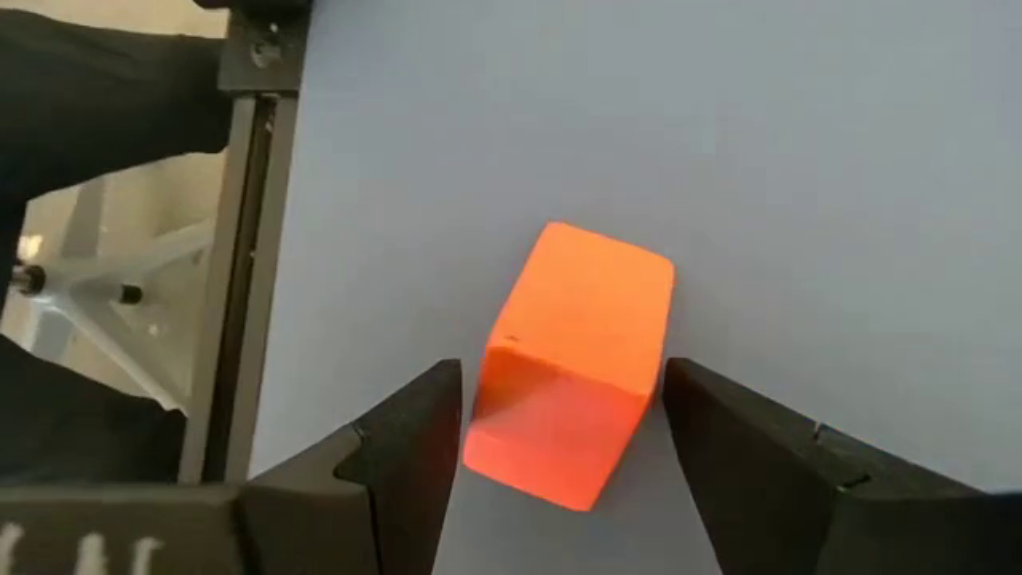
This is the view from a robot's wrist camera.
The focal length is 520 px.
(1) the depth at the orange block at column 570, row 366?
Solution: approx. 8.8 cm
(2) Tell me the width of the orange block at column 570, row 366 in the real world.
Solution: approx. 2.9 cm
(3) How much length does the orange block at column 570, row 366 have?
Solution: approx. 5.6 cm
